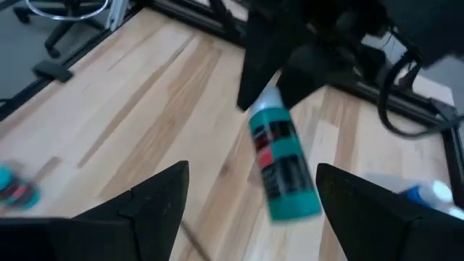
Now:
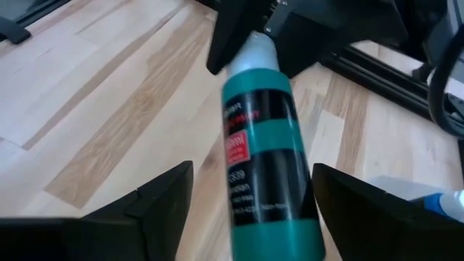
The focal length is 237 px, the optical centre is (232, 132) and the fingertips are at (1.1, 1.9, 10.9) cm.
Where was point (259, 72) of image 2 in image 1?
[271, 110]
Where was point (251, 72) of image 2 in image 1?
[267, 111]
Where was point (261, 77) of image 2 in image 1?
[273, 113]
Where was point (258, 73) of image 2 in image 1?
[271, 111]
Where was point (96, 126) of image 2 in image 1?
[131, 145]
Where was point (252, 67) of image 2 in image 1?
[267, 107]
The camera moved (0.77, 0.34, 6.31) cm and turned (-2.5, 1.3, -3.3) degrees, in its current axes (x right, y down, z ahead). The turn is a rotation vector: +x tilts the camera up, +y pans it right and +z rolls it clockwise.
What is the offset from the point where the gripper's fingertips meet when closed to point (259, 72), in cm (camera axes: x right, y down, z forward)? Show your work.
Same point in image 1: (271, 110)
Lens distortion: small
With the camera's turn undone = (271, 110) rotated by (2.5, -1.3, 3.3) degrees = (267, 102)
Shift in y = 102 − 72 = 30 px
Pixels from centre = 102 − 132 = -30 px
Depth = (focal length × move down − pixels from centre × move ahead) ÷ shift = (237 × 0.34 − (-30) × 6.31) ÷ 30 = (80.58 − (-189.3)) ÷ 30 = 269.88 ÷ 30 = 9.0 cm
Right of the camera = (x − centre x) × depth ÷ focal length = (259 − 232) × 9.0 ÷ 237 = 1.0 cm
Down from the camera = (y − centre y) × depth ÷ focal length = (72 − 132) × 9.0 ÷ 237 = -2.3 cm
Offset = (right, down, depth) − fingertips = (1.0, -2.3, 9.0) − (1.1, 1.9, 10.9) = (-0.1, -4.2, -1.9) cm
Is that point where the fingertips would close? no
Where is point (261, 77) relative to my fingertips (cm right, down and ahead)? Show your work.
Same point in image 1: (273, 113)
Lens distortion: small
With the camera's turn undone = (273, 113) rotated by (2.5, -1.3, 3.3) degrees = (269, 105)
Shift in y = 105 − 77 = 28 px
Pixels from centre = 105 − 132 = -27 px
Depth = (focal length × move down − pixels from centre × move ahead) ÷ shift = (237 × 0.34 − (-27) × 6.31) ÷ 28 = (80.58 − (-170.37)) ÷ 28 = 250.95 ÷ 28 = 9.0 cm
Right of the camera = (x − centre x) × depth ÷ focal length = (261 − 232) × 9.0 ÷ 237 = 1.1 cm
Down from the camera = (y − centre y) × depth ÷ focal length = (77 − 132) × 9.0 ÷ 237 = -2.1 cm
Offset = (right, down, depth) − fingertips = (1.1, -2.1, 9.0) − (1.1, 1.9, 10.9) = (0.0, -4.0, -1.9) cm
Is that point where the fingertips would close? no
